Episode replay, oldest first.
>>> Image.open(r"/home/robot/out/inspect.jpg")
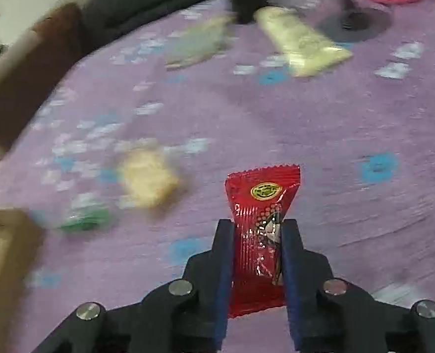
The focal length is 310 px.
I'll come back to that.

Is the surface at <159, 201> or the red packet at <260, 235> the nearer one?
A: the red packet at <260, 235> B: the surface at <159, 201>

A: the red packet at <260, 235>

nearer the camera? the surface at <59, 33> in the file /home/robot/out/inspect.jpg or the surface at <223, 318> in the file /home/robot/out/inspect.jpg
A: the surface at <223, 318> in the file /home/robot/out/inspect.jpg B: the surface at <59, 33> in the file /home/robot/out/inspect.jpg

A: the surface at <223, 318> in the file /home/robot/out/inspect.jpg

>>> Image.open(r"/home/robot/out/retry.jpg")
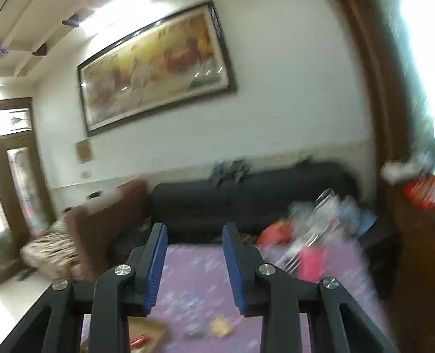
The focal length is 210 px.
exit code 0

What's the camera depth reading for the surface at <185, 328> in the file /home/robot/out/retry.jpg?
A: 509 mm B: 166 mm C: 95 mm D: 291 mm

A: 509 mm

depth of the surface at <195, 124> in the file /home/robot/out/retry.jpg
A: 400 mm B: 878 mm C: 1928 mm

C: 1928 mm

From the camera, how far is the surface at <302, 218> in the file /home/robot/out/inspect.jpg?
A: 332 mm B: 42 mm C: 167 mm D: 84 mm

C: 167 mm

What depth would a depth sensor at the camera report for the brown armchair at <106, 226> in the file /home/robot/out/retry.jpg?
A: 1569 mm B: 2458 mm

A: 1569 mm

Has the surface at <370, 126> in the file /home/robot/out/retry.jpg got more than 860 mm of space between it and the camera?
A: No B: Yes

B: Yes

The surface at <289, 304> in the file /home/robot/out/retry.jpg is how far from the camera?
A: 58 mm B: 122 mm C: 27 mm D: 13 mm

A: 58 mm

